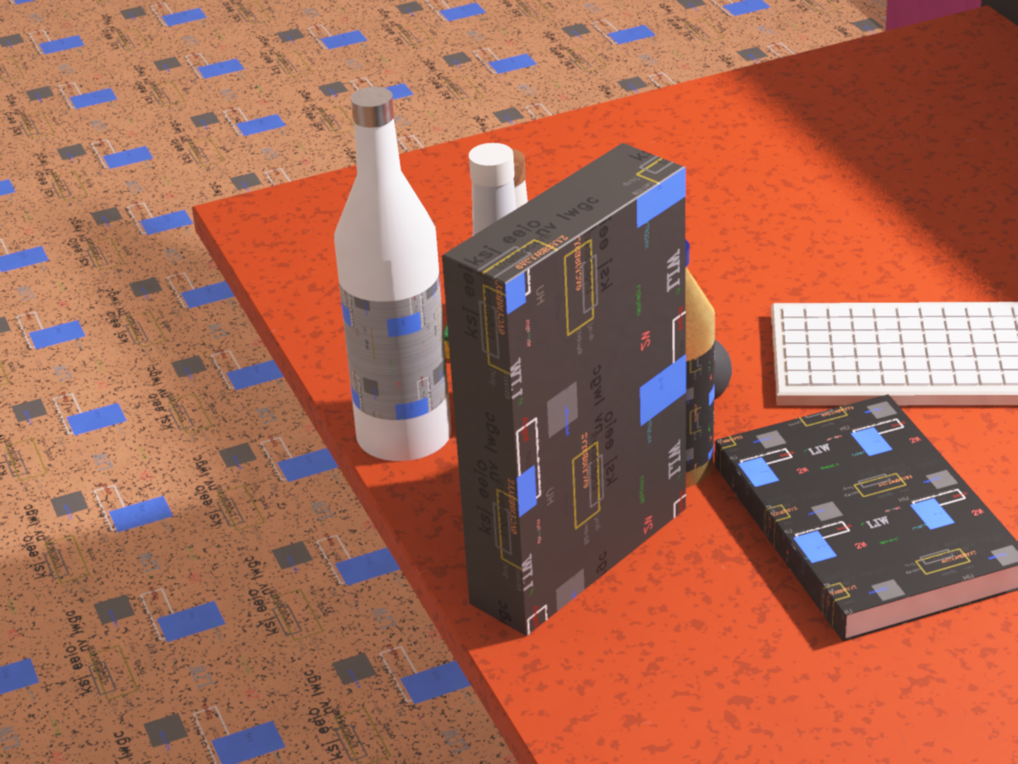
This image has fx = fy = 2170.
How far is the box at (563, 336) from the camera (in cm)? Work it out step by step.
Actual span ≈ 31.1 cm
Edges: (563, 179), (565, 605)
Span in pixels = √((565 - 563)² + (605 - 179)²) = 426 px
Distance from the camera = focal length × actual span / span in pixels = 2170 × 31.1 / 426 = 158.4 cm
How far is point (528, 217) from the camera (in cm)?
141.8
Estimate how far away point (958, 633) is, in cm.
151.0
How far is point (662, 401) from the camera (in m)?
1.552
